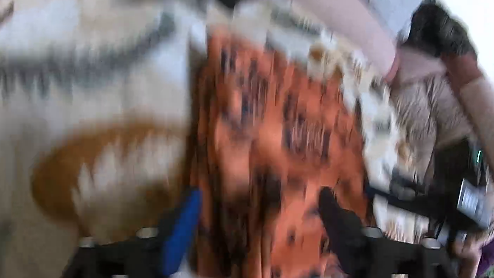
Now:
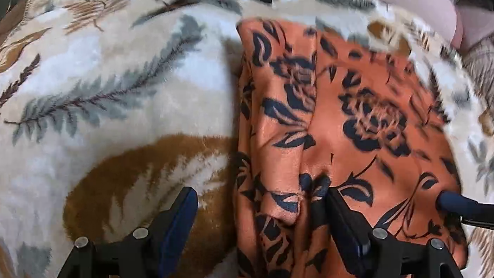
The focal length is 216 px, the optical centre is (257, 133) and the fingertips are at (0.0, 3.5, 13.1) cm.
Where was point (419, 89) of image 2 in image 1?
[344, 112]
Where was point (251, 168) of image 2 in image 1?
[209, 158]
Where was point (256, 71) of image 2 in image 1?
[219, 81]
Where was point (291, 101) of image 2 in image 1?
[244, 111]
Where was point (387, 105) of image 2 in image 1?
[317, 123]
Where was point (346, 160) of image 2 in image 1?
[282, 165]
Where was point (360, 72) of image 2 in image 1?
[298, 92]
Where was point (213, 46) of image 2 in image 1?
[180, 42]
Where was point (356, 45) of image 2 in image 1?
[297, 66]
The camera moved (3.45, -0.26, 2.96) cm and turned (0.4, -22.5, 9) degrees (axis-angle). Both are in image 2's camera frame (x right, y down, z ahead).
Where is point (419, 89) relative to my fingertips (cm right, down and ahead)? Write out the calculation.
Same point in image 1: (344, 112)
Lens distortion: too large to triangulate
Depth ≈ 20.9 cm
Right of the camera ≈ 20.2 cm
Down from the camera ≈ -5.5 cm
From the fingertips = (right, down, depth) − fingertips = (20.2, -5.5, 20.9) − (0.0, 3.5, 13.1) = (20.2, -9.0, 7.8) cm
Between the fingers? no
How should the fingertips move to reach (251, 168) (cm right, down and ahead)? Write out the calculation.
Same point in image 1: (209, 158)
Lens distortion: small
Corrected for the turn = (209, 158) rotated by (-0.4, 22.5, -9) degrees = (299, 160)
Shift in x = 299 − 251 = 48 px
Pixels from centre = 299 − 257 = 42 px
Depth = (focal length × move right − pixels from centre × move ahead) ÷ shift = (216 × 3.45 − 42 × 2.96) ÷ 48 = (745.2 − 124.32) ÷ 48 = 620.88 ÷ 48 = 12.9 cm
Right of the camera = (x − centre x) × depth ÷ focal length = (251 − 257) × 12.9 ÷ 216 = -0.4 cm
Down from the camera = (y − centre y) × depth ÷ focal length = (168 − 133) × 12.9 ÷ 216 = 2.1 cm
From the fingertips = (right, down, depth) − fingertips = (-0.4, 2.1, 12.9) − (0.0, 3.5, 13.1) = (-0.4, -1.4, -0.2) cm
Between the fingers? maybe
